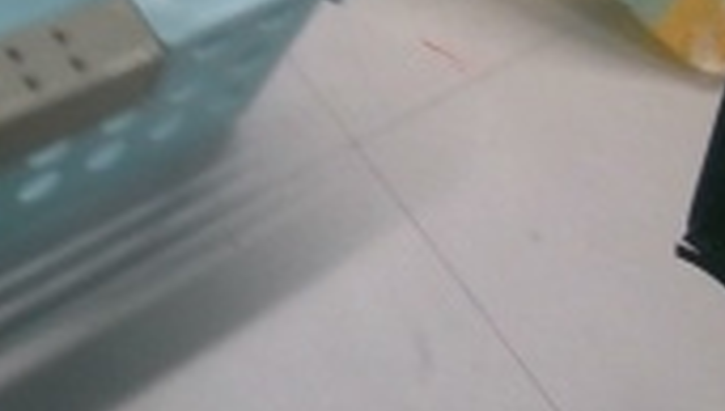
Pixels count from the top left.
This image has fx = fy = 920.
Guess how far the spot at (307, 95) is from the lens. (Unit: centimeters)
Looks like 22.6 cm.
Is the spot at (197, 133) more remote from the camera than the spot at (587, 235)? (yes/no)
No.
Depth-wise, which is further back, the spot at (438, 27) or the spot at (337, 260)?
Looks like the spot at (438, 27).
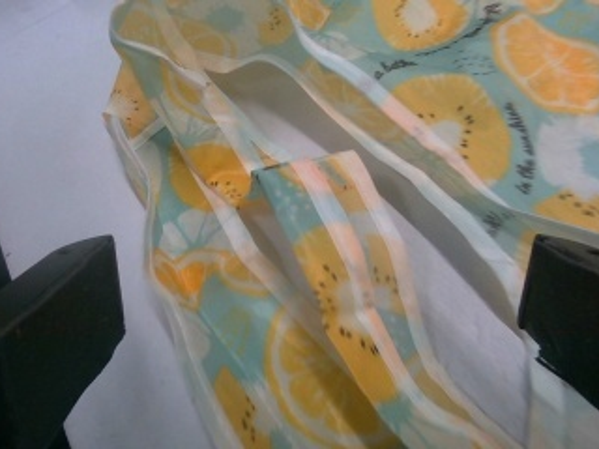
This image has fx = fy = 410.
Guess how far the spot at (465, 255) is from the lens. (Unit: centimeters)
Looks like 13.6 cm.
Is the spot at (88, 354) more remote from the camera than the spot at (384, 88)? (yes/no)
No.
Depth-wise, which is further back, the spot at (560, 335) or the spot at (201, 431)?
Looks like the spot at (201, 431).
